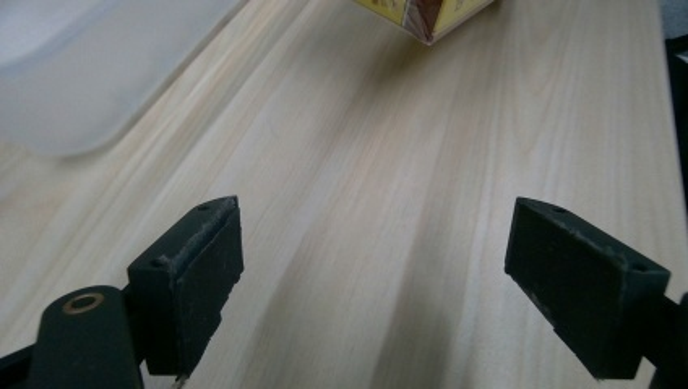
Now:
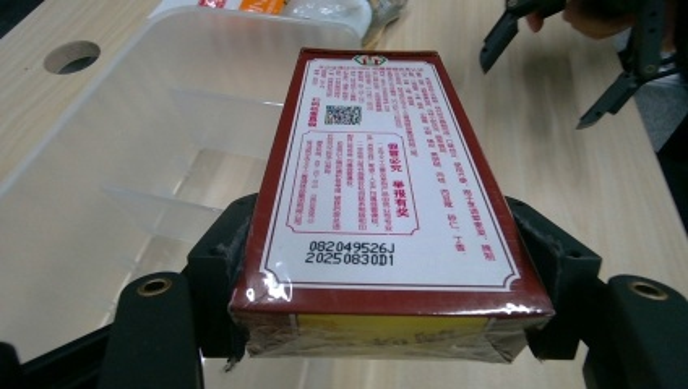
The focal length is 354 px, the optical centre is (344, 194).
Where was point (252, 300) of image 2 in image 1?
moved
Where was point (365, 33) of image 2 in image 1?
out of view
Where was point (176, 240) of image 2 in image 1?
out of view
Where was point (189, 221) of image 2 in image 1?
out of view
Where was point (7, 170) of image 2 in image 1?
out of view
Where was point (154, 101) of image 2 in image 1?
out of view
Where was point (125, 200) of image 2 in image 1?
out of view
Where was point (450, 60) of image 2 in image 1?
out of view
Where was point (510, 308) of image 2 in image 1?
moved
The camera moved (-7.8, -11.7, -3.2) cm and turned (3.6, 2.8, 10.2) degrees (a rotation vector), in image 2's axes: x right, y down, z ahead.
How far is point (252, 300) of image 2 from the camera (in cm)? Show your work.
In image 1: it moved, so can't triangulate
Depth by eye ≈ 6.5 cm
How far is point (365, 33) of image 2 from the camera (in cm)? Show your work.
In image 1: out of view, so can't triangulate
Depth by eye ≈ 32.3 cm
